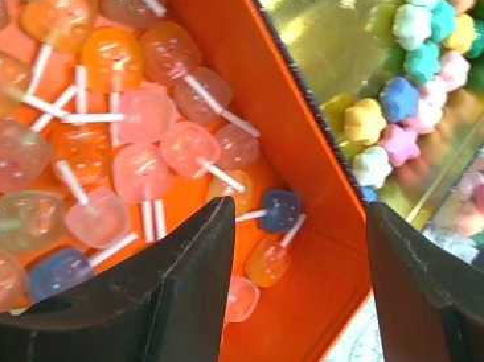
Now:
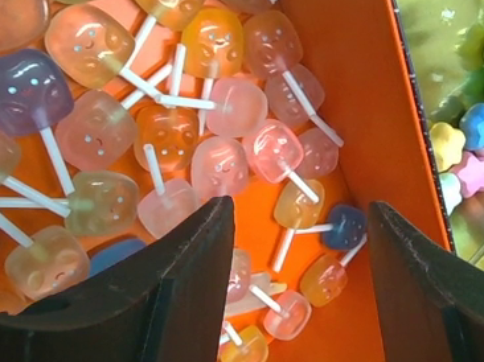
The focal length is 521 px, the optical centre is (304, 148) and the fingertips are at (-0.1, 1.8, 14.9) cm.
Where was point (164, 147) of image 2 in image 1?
[80, 161]
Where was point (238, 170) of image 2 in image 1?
[157, 172]
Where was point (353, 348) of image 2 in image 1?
[299, 320]
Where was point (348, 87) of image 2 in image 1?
[253, 82]
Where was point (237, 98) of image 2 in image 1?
[144, 107]
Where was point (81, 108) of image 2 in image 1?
out of view
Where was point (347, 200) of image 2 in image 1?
[278, 185]
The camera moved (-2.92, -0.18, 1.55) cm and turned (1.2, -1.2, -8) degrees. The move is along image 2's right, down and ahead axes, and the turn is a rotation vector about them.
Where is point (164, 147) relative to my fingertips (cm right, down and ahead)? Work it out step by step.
Same point in image 1: (80, 161)
Lens distortion: small
Corrected for the turn = (80, 161) rotated by (-1.2, 1.2, 8) degrees = (92, 141)
Disparity in x = 92 - 164 = -72 px
Pixels from centre = 92 - 304 = -212 px
Depth = (focal length × move right - pixels from centre × move ahead) / disparity = (521 × (-2.92) - (-212) × 1.55) / (-72) = (-1521.32 - (-328.6)) / (-72) = -1192.72 / (-72) = 16.6 cm
Right of the camera = (x - centre x) × depth / focal length = (164 - 304) × 16.6 / 521 = -4.5 cm
Down from the camera = (y - centre y) × depth / focal length = (147 - 148) × 16.6 / 521 = 0.0 cm
Offset = (right, down, depth) - fingertips = (-4.5, 0.0, 16.6) - (-0.1, 1.8, 14.9) = (-4.4, -1.8, 1.7) cm
Between the fingers? no
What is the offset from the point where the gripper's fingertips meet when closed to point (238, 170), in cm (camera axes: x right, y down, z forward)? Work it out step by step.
Same point in image 1: (157, 172)
Lens distortion: small
Corrected for the turn = (157, 172) rotated by (-1.2, 1.2, 8) degrees = (166, 163)
Disparity in x = 166 - 238 = -72 px
Pixels from centre = 166 - 304 = -138 px
Depth = (focal length × move right - pixels from centre × move ahead) / disparity = (521 × (-2.92) - (-138) × 1.55) / (-72) = (-1521.32 - (-213.9)) / (-72) = -1307.42 / (-72) = 18.2 cm
Right of the camera = (x - centre x) × depth / focal length = (238 - 304) × 18.2 / 521 = -2.3 cm
Down from the camera = (y - centre y) × depth / focal length = (170 - 148) × 18.2 / 521 = 0.8 cm
Offset = (right, down, depth) - fingertips = (-2.3, 0.8, 18.2) - (-0.1, 1.8, 14.9) = (-2.2, -1.0, 3.3) cm
Between the fingers? no
